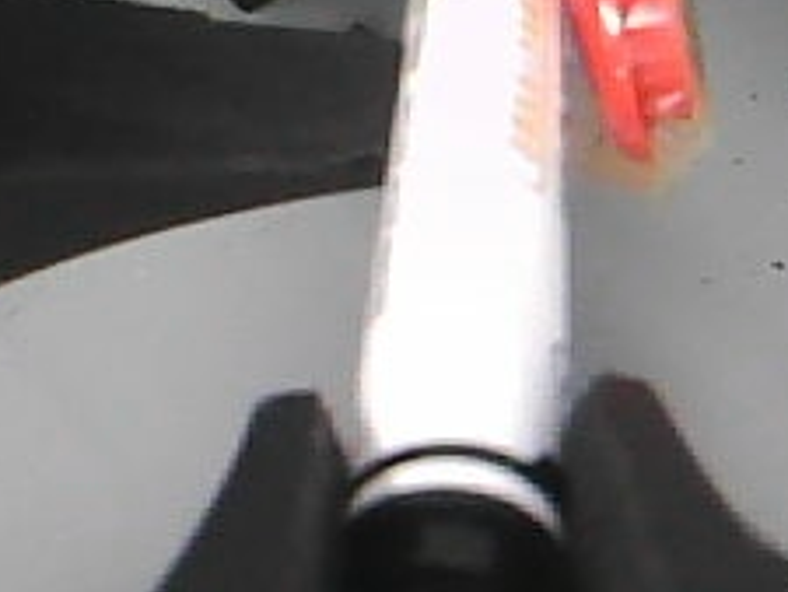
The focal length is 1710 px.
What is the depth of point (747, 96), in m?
1.12
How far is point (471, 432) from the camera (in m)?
0.10
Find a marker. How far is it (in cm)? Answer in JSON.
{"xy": [460, 390], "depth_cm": 10.8}
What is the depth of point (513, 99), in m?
0.14
